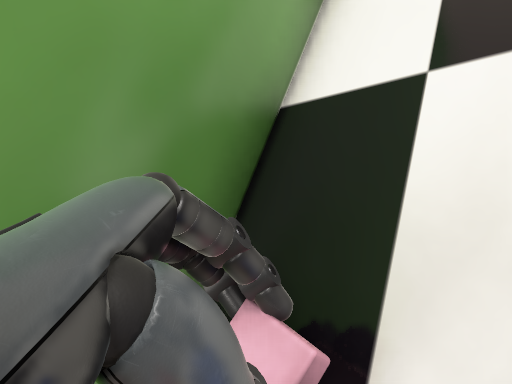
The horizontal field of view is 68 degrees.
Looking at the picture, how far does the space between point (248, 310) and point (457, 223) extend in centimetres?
11.4

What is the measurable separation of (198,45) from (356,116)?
5.01 inches

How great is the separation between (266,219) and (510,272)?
154 mm

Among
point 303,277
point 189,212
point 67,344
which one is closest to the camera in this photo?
point 67,344

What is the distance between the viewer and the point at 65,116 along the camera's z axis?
0.203 meters

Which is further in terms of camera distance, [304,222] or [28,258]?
[304,222]

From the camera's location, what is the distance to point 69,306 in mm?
66

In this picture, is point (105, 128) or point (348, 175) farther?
point (348, 175)

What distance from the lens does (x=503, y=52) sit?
0.234 m

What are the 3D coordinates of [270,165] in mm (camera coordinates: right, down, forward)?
(12, -22, 311)

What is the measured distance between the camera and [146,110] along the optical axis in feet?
0.787

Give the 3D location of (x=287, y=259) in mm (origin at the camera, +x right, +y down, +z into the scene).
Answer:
(20, 44, 246)

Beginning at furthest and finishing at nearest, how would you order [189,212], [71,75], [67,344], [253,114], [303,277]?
[253,114], [303,277], [71,75], [189,212], [67,344]

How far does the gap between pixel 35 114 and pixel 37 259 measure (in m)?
0.151

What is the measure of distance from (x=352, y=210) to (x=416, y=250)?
4.9 cm

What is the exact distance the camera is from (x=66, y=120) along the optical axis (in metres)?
0.203

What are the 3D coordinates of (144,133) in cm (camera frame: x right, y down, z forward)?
(-7.0, -3.7, 23.8)

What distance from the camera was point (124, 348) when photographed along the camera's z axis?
0.260 feet

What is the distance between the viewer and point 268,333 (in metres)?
0.170

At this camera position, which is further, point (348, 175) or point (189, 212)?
point (348, 175)

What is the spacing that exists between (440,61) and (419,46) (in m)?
0.029

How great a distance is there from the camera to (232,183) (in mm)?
294

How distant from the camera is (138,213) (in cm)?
10.2
